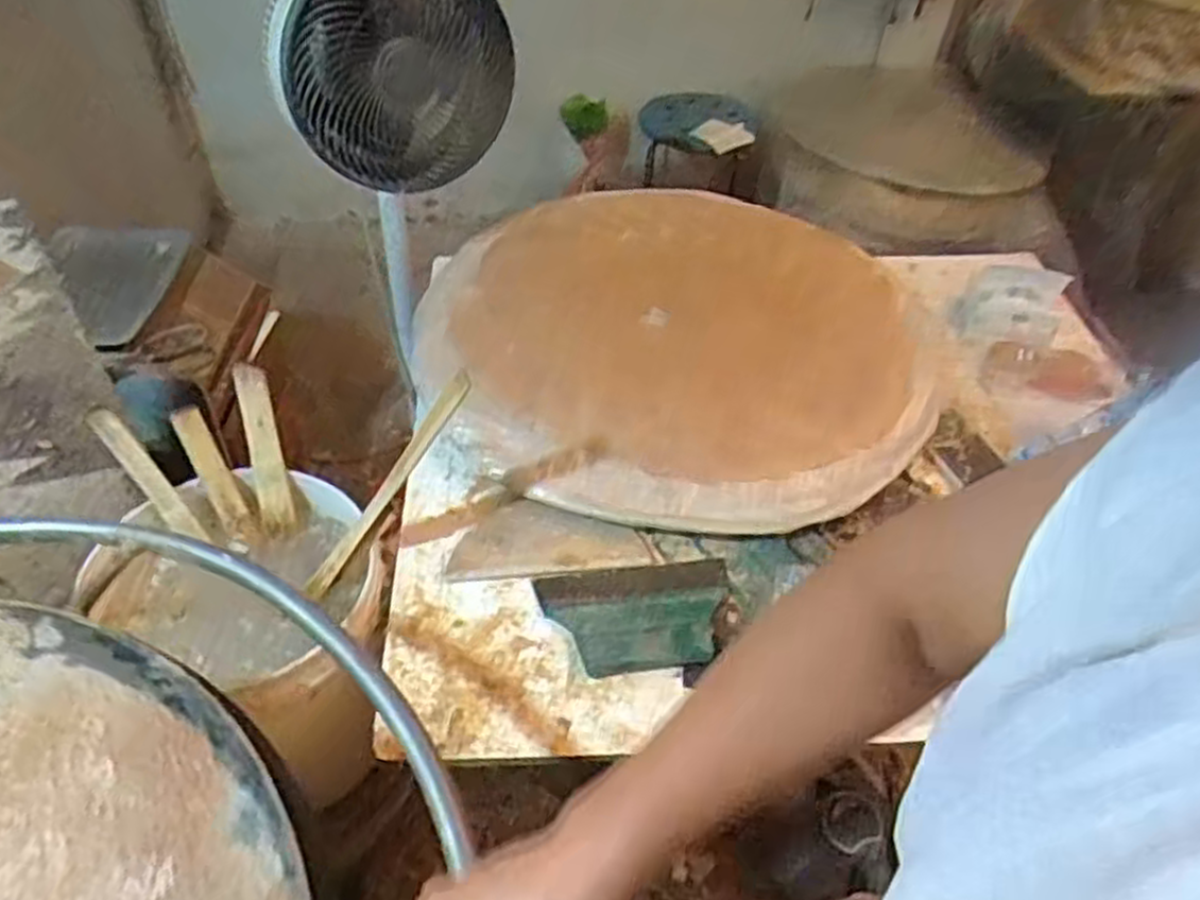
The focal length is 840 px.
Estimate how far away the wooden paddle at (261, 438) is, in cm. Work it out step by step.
Endpoints: (246, 362), (283, 532)
Physical span ~ 19.2 cm
Span in pixels = sqrt((283 - 246)**2 + (532 - 362)**2) = 174 px
Depth = focal length * physical span / span in pixels = 840 * 19.2 / 174 = 92.7 cm
